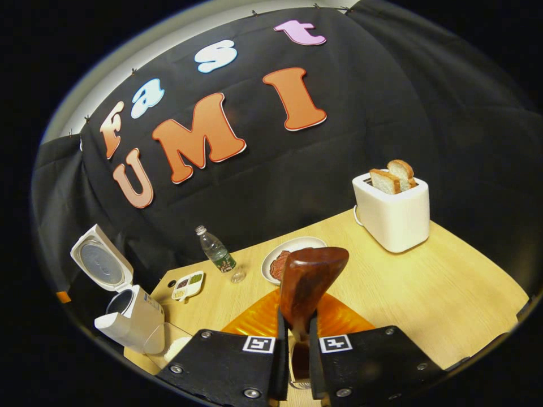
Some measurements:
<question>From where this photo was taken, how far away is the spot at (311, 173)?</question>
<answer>67.2 centimeters</answer>
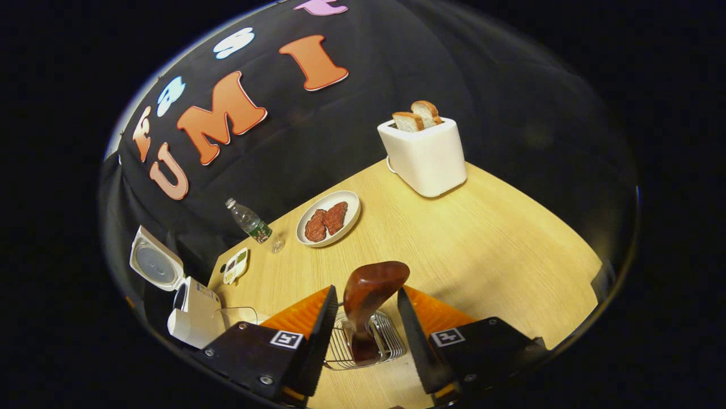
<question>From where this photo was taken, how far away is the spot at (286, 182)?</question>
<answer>67.7 centimeters</answer>
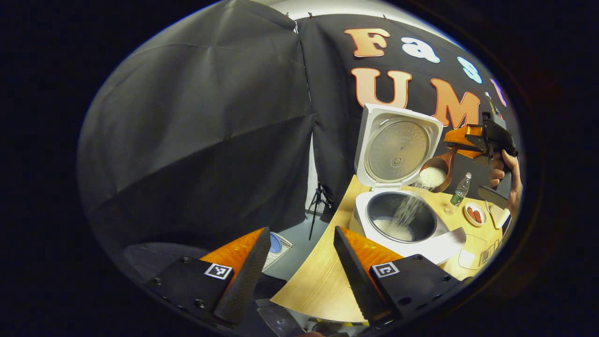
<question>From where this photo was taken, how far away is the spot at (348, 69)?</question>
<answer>67.2 centimeters</answer>
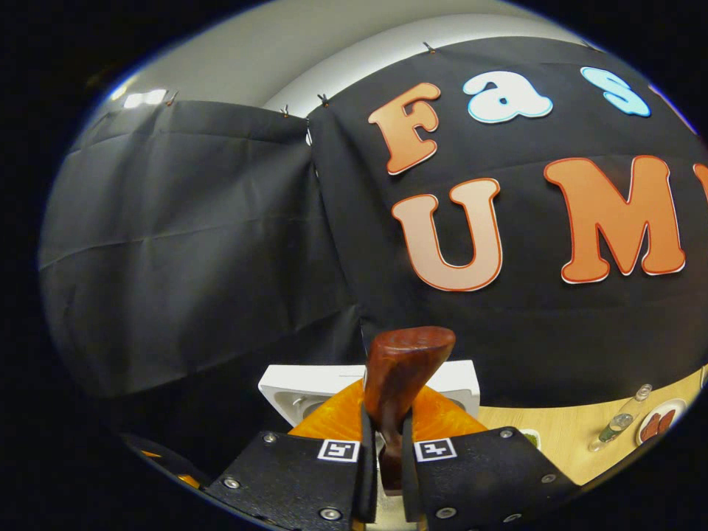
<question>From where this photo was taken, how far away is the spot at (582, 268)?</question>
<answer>33.6 centimeters</answer>
